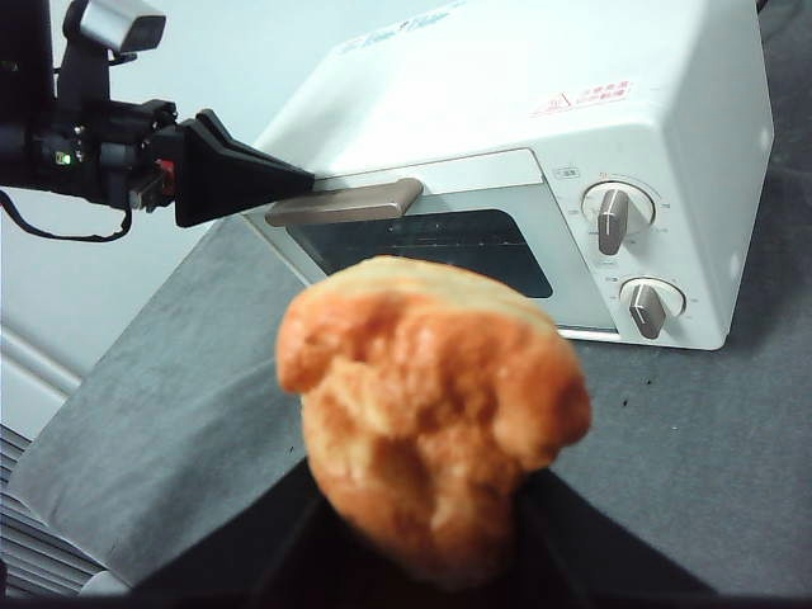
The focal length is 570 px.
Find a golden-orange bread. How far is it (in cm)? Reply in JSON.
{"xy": [440, 387], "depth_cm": 8.0}
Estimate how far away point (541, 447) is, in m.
0.081
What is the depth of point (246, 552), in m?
0.074
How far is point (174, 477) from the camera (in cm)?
59.7
